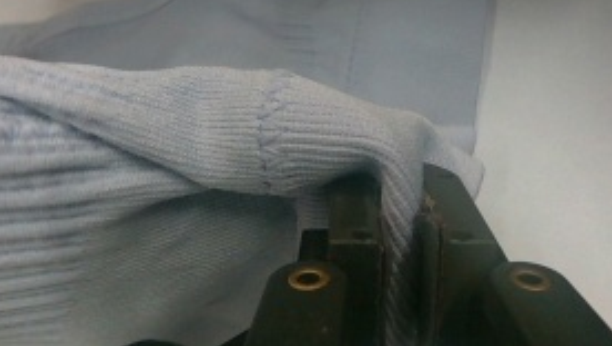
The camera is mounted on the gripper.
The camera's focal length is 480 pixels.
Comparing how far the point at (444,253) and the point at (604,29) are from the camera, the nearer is the point at (444,253).
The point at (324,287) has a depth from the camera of seven centimetres.
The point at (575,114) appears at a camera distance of nineteen centimetres.
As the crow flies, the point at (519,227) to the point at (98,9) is twenty-two centimetres.
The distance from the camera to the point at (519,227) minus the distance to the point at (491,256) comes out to ten centimetres.
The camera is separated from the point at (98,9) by twenty-five centimetres.
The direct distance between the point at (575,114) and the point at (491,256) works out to fifteen centimetres.
